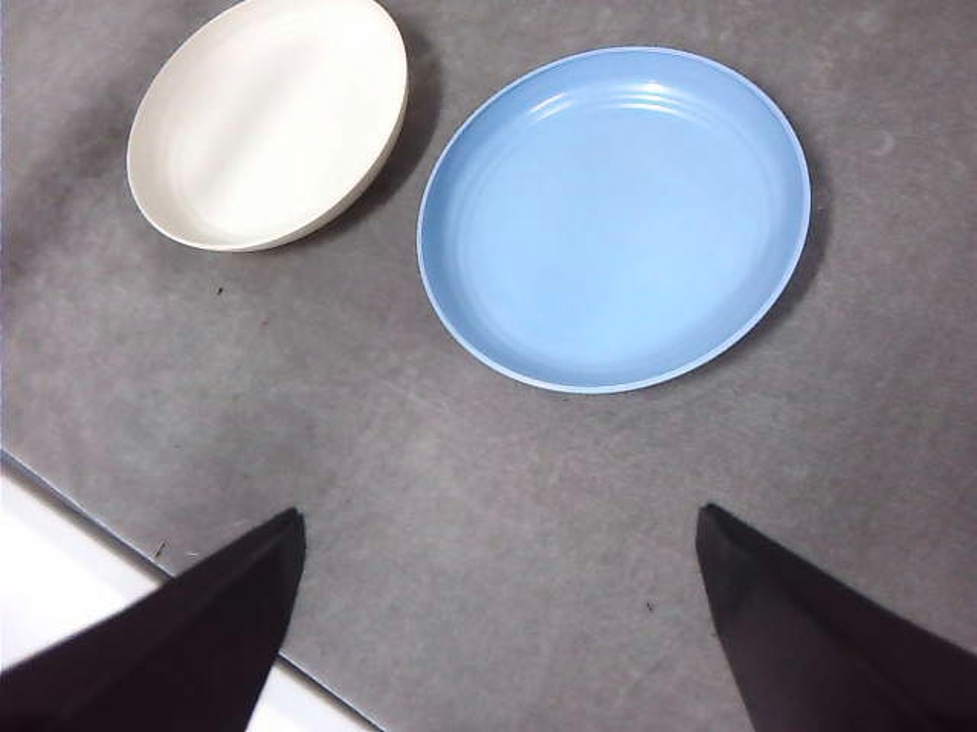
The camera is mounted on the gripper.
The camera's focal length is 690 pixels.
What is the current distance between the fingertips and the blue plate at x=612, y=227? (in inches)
About 10.7 inches straight-line.
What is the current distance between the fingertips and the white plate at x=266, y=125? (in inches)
About 16.5 inches straight-line.
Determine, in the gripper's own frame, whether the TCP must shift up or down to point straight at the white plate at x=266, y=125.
You'd move up.
